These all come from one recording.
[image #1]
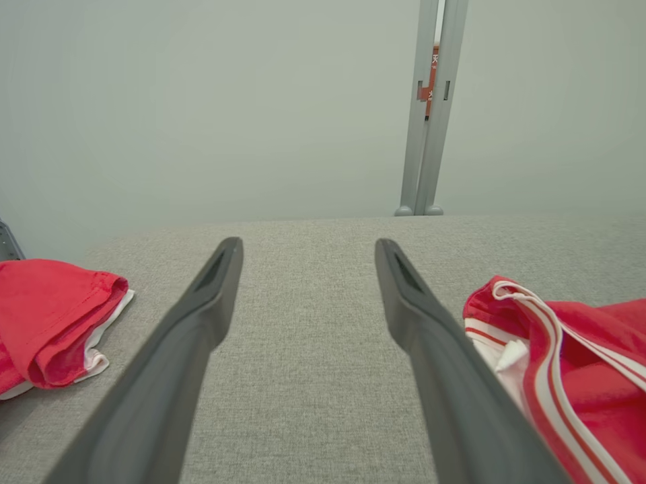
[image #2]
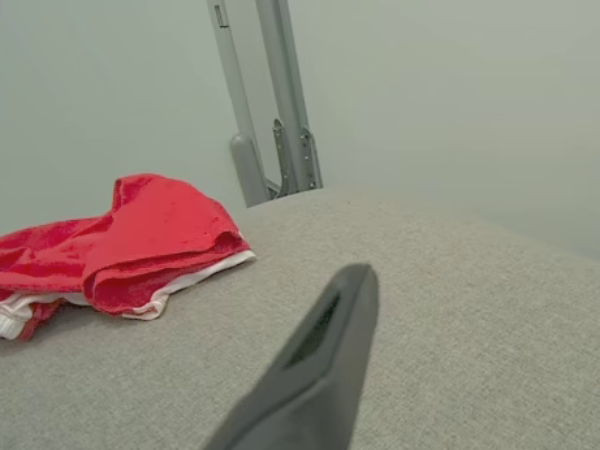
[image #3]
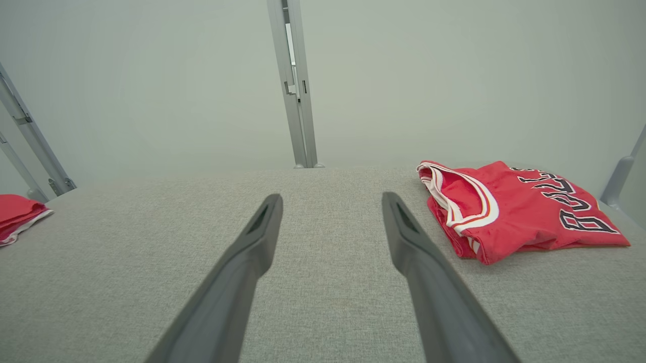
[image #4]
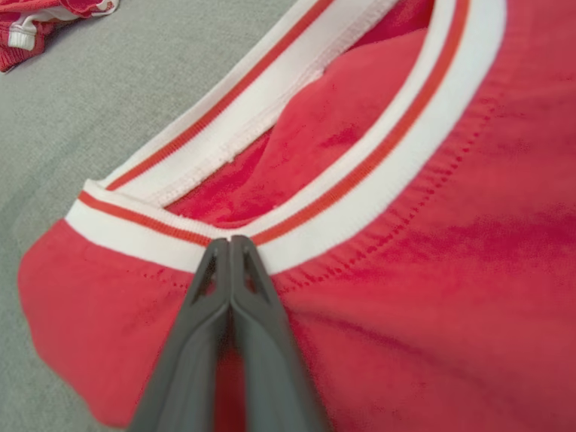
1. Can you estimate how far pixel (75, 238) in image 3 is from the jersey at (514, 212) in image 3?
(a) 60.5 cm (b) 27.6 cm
a
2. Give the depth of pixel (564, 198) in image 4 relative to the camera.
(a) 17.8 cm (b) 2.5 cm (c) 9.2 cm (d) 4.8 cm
c
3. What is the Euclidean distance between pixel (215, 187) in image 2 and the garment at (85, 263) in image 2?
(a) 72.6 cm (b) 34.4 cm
a
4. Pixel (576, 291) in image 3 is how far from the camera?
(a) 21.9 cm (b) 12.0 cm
a
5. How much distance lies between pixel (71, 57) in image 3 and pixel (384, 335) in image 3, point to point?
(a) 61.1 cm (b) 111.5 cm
b
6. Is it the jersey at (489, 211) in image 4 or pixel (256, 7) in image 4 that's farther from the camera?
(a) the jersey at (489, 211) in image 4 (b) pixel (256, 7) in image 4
b
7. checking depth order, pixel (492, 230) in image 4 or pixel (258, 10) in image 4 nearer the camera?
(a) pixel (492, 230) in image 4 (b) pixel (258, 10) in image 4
a
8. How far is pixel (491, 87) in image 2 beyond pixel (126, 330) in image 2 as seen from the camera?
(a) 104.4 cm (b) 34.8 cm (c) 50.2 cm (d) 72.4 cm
b
